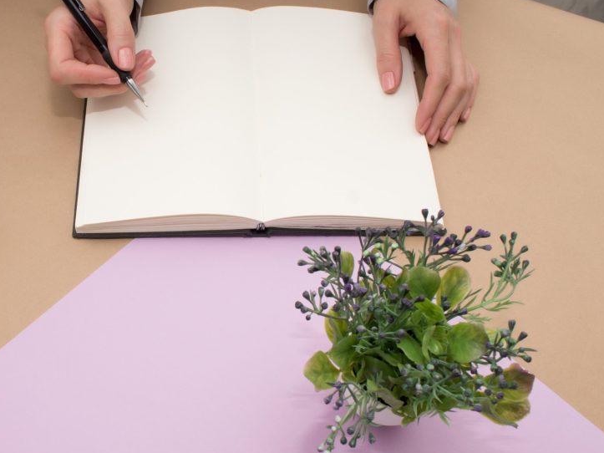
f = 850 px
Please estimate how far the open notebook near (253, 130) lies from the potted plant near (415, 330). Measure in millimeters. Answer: Around 261 millimeters
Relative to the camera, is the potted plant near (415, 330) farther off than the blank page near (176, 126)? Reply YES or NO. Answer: NO
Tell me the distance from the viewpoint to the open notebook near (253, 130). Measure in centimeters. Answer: Around 74.4 centimeters
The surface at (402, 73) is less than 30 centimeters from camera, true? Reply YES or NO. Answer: NO
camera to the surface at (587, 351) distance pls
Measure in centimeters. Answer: Around 67.2 centimeters
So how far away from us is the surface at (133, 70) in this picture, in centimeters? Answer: Around 76.3 centimeters
